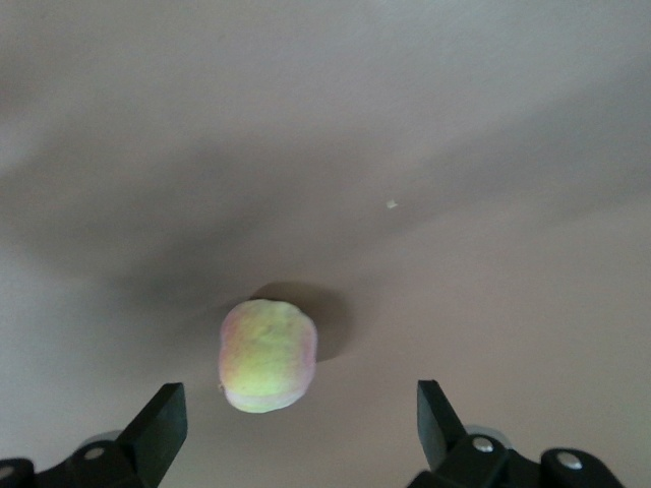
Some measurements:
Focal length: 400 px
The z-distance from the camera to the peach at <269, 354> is 26.8 cm.
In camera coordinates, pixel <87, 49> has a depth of 25.0 cm.
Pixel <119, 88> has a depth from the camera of 25.8 cm.
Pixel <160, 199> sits 28.6 cm from the camera.
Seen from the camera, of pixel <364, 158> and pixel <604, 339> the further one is pixel <604, 339>.
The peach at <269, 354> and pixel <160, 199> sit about 13.7 cm from each other.
